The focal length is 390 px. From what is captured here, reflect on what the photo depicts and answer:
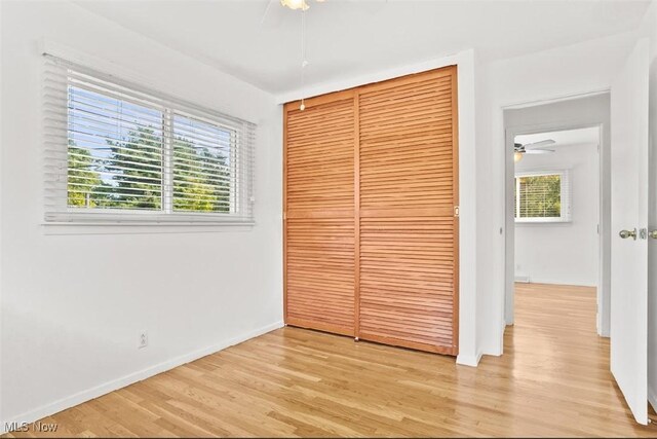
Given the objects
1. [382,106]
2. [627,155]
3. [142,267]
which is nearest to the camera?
[627,155]

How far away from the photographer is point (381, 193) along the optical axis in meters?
3.09

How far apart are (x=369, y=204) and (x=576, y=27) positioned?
1.77 meters

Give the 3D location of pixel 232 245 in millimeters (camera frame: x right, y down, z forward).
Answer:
(-781, 209, 3137)

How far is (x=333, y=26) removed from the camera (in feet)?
7.63

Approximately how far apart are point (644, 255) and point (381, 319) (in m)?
1.78

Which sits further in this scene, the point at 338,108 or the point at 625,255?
the point at 338,108

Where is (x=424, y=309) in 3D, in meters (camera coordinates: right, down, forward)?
(0.72, 0.68, 2.90)

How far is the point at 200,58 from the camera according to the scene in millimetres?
2789

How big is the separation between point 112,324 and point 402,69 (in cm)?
263

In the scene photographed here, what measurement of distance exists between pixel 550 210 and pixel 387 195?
14.4 ft

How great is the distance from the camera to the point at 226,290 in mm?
3076

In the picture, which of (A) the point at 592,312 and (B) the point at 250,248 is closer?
(B) the point at 250,248

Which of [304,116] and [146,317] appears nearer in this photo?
[146,317]

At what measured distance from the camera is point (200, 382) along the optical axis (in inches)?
94.5

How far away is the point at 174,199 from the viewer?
2713 millimetres

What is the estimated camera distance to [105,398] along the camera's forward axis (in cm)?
218

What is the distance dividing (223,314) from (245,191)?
103 cm

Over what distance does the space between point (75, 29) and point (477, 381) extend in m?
3.11

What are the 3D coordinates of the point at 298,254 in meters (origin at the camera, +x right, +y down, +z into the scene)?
(-0.28, 0.32, 3.58)

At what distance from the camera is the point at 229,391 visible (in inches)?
90.0

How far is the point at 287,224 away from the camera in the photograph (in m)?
3.64

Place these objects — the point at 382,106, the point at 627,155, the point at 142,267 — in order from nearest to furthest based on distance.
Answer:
1. the point at 627,155
2. the point at 142,267
3. the point at 382,106
